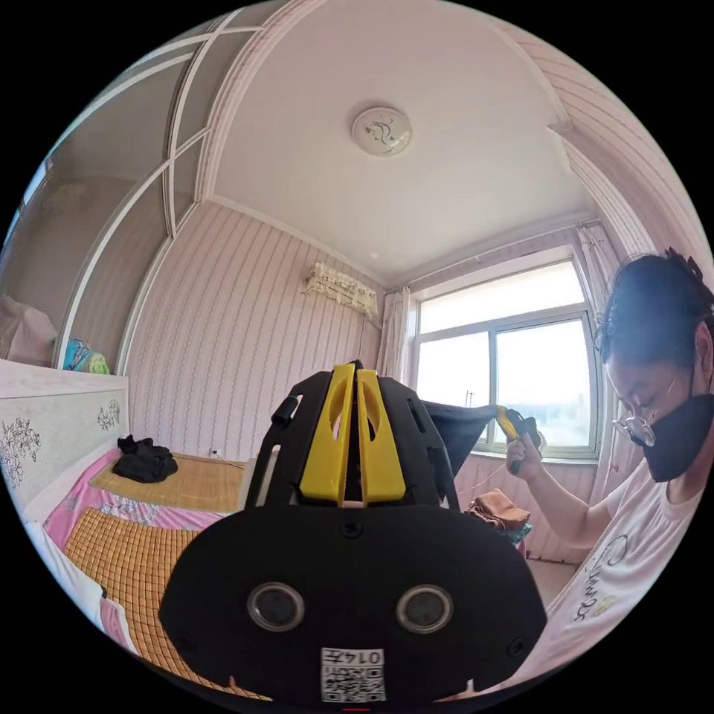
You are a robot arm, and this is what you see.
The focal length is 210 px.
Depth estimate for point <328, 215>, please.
220.9 centimetres

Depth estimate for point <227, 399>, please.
180.4 centimetres

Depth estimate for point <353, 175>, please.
164.0 centimetres

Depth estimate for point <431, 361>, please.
306.9 centimetres

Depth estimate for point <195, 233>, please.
161.7 centimetres

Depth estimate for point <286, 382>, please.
224.4 centimetres

